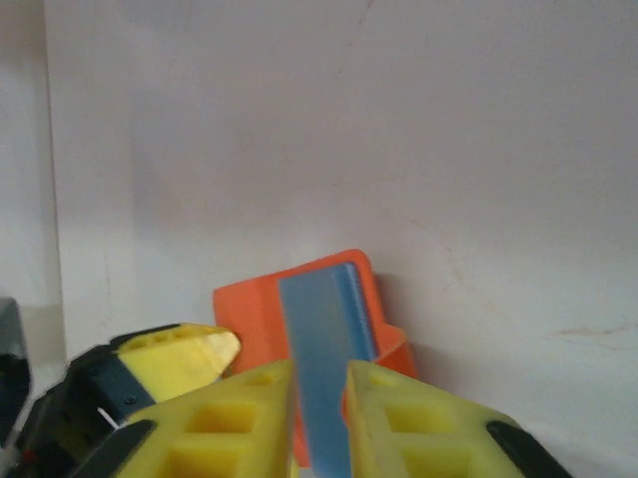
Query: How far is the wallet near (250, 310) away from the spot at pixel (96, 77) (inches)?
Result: roughly 13.6 inches
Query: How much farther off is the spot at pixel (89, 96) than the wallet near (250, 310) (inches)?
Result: roughly 8.3 inches
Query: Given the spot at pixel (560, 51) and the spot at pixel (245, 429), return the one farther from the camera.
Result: the spot at pixel (560, 51)
